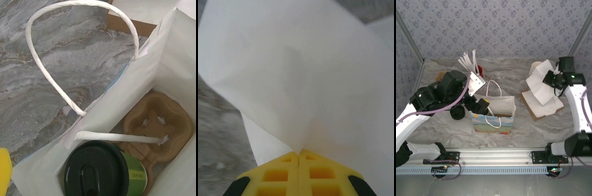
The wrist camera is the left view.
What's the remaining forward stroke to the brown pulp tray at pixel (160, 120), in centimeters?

29.5 centimeters.

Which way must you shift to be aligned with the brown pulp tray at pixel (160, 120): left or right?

Right.

